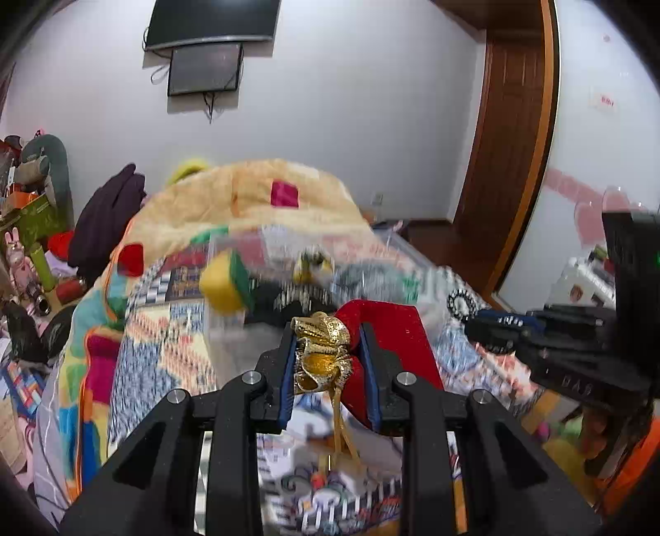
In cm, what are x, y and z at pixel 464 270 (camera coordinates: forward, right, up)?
(166.8, 97.2, -3.2)

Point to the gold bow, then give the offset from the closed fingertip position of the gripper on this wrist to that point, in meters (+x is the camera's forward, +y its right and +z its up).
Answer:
(322, 354), offset (-0.031, -0.003, -0.001)

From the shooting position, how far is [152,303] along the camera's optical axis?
262mm

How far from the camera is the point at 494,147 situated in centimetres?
159.9

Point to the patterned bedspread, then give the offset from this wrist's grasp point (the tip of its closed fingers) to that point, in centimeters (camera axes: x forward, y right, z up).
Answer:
[165, 346], offset (8.6, -17.4, -5.0)

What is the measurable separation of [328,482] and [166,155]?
5.266 feet

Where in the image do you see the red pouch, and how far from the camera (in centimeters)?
(395, 329), 13.1 centimeters

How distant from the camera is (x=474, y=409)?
5.8cm

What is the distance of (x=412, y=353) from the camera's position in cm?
12.3

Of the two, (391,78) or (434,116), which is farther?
(434,116)

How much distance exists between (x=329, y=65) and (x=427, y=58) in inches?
32.13

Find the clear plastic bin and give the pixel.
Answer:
(230, 325)

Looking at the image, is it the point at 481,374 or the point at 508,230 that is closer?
the point at 481,374

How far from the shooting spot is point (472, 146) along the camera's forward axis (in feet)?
5.964

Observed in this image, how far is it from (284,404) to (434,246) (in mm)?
2044

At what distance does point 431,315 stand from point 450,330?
0.088 meters

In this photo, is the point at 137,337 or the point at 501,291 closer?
the point at 137,337

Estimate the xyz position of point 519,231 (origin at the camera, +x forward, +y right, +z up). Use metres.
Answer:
(1.020, 0.956, 0.174)

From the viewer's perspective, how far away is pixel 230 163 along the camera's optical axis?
134.1cm

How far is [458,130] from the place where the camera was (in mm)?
1772

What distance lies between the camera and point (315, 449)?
0.162 metres
